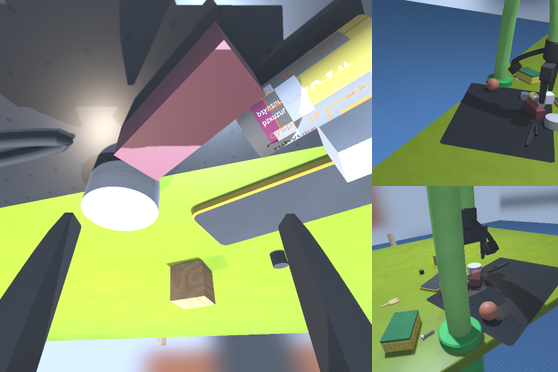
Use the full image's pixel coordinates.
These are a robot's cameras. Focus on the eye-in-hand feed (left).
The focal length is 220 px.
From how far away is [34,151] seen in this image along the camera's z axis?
143 millimetres

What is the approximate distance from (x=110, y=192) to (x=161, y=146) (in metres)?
0.051

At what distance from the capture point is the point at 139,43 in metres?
0.105

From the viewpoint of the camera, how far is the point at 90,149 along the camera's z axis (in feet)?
0.493

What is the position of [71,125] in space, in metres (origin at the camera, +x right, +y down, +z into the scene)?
(-0.070, -0.037, 0.136)

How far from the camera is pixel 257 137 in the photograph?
109mm

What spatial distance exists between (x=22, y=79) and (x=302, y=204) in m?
0.213

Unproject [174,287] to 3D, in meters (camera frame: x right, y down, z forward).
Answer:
(-0.015, 0.128, 0.282)

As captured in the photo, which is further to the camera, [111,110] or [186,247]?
[186,247]

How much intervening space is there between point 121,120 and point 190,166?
0.191ft

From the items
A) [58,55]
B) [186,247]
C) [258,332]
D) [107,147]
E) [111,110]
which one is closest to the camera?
[58,55]

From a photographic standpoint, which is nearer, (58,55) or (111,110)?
(58,55)

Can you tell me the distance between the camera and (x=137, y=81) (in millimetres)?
118

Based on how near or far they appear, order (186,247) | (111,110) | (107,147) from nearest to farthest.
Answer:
(111,110), (107,147), (186,247)

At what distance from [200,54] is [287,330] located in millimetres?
887

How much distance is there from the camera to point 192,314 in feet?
1.726

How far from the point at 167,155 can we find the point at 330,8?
0.321 ft

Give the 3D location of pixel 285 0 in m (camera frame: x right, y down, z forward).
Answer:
(0.042, -0.079, 0.095)

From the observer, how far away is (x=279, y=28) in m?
0.102

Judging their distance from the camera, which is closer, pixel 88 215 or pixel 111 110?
pixel 111 110

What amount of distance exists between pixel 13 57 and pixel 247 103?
4.48 inches

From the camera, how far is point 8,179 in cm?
16.9

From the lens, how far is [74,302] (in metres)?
0.420
